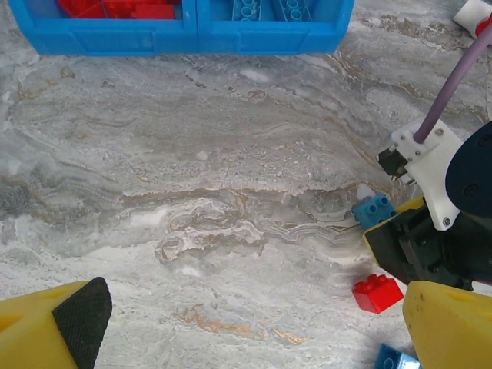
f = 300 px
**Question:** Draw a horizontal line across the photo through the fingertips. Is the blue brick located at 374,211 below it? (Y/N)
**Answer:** N

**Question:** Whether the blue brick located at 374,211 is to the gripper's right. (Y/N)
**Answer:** Y

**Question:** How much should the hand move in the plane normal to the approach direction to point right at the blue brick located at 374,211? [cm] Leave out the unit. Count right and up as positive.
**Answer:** [12.1, -8.1]

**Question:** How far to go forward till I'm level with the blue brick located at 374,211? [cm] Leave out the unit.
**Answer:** 19.2

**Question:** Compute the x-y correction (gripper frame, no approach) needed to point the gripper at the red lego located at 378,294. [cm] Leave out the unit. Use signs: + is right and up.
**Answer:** [11.4, -13.5]

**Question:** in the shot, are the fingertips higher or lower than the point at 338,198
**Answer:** lower

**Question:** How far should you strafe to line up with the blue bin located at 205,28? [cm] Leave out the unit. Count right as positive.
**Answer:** -4.6

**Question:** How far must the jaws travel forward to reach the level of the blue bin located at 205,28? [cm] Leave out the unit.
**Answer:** 25.0

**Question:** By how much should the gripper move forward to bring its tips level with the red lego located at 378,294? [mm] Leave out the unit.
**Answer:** 136

